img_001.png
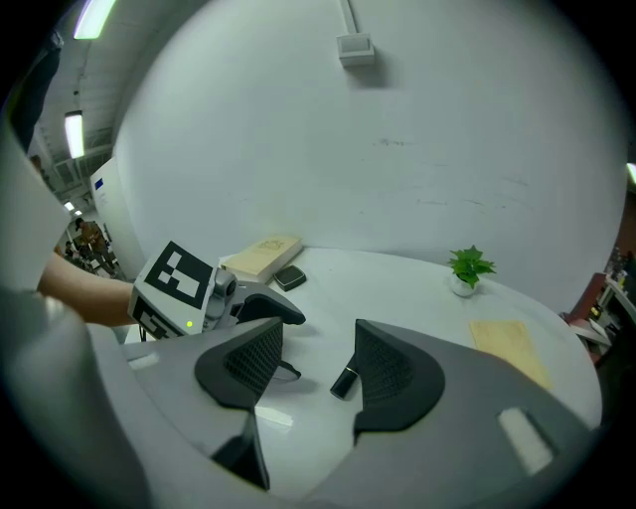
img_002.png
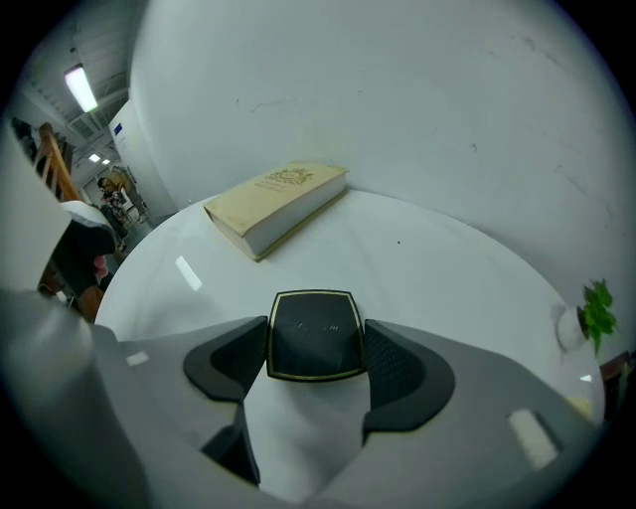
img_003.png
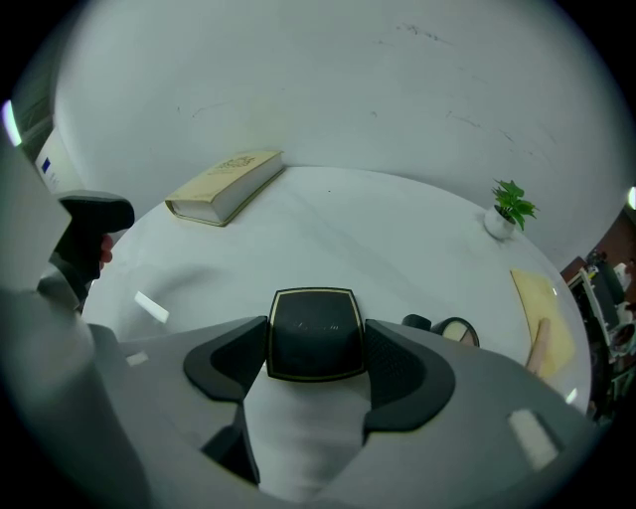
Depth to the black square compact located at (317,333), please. 97 mm.
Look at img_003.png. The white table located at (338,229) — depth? 195 mm.
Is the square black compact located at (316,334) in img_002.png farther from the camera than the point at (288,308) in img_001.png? No.
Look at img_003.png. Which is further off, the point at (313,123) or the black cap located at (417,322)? The point at (313,123).
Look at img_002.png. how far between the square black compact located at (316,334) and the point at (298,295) 29 mm.
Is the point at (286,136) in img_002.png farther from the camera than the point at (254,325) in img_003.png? Yes.
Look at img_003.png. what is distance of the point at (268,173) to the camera 286 mm.
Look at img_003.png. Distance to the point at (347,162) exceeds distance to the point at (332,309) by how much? 209 mm.
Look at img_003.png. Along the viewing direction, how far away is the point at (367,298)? 134 mm.
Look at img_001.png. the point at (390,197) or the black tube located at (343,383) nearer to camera The black tube located at (343,383).
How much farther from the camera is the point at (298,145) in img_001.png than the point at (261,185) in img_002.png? 146 mm.
